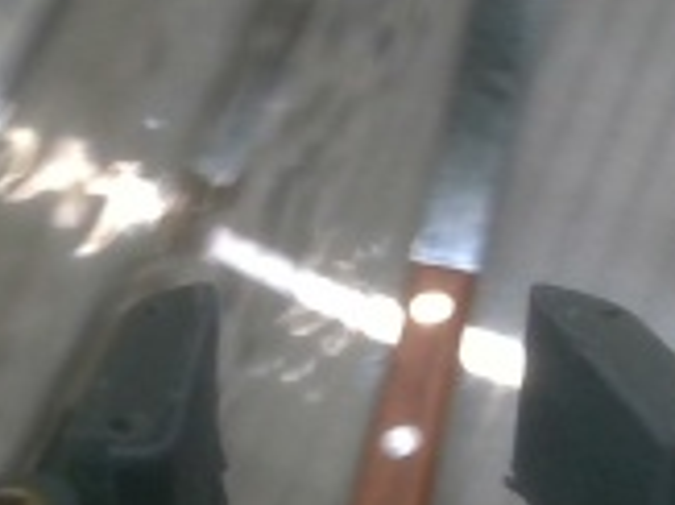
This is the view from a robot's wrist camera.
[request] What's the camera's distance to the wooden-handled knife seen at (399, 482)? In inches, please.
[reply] Roughly 6.9 inches
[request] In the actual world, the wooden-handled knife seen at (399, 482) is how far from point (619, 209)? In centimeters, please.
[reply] Roughly 7.4 centimeters
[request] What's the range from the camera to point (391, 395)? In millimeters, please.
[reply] Roughly 181 millimeters
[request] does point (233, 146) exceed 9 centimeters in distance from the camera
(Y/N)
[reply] Y
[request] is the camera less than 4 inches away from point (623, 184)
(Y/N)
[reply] N
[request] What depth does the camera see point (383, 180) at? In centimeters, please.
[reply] Roughly 20.1 centimeters
